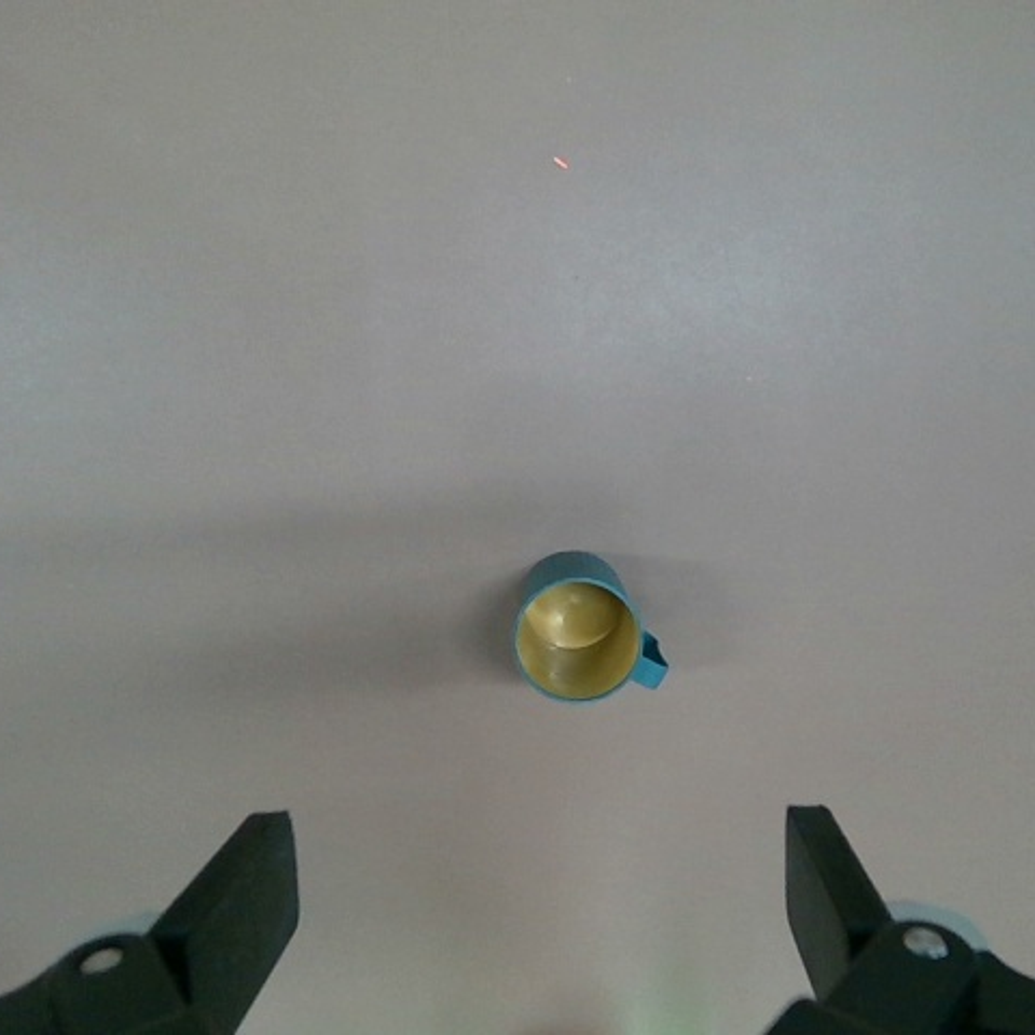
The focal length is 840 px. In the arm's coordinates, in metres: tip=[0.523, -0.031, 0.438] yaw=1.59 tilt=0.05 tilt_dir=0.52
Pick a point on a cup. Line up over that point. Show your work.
Cup: at (583, 628)
Spot straight below the gripper: (561, 510)
Offset right in the image ≈ 0.013 m
Offset up in the image ≈ -0.085 m
Image right, in the arm's axes = (cos(yaw), sin(yaw)) = (cos(1.59), sin(1.59)) = (-0.019, 1.000)
Image up, in the arm's axes = (-sin(yaw), cos(yaw)) = (-1.000, -0.019)
Move = offset right × image right + offset up × image up = 0.013 × (-0.019, 1.000) + (-0.085) × (-1.000, -0.019) = (0.085, 0.015) m
Goal = tip + move = (0.523, -0.031) + (0.085, 0.015) = (0.608, -0.016) m
Length of the move = √(0.085² + 0.015²) = 0.086 m
Lined up before the move (within 0.02 m)? 0.086 ≥ 0.02, so no
